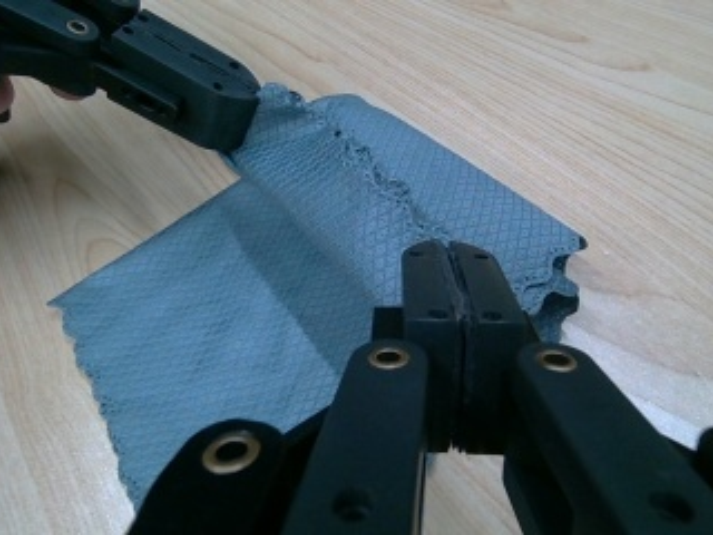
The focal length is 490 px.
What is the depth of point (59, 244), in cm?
18.6
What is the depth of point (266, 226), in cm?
17.4
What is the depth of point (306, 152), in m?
0.13
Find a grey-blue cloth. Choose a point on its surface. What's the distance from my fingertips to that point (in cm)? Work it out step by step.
Where the fingertips would meet: at (443, 295), depth: about 11.2 cm
Grey-blue cloth: at (217, 326), depth: about 14.9 cm
Forward = object depth - fingertip depth = 14.9 - 11.2 = 3.7 cm
Right of the fingertips: about -6.6 cm
Down from the fingertips: about 1.2 cm
Straight-line distance = sqrt(forward^2 + right^2 + down^2) = sqrt(3.7^2 + (-6.6)^2 + 1.2^2) = 7.7 cm
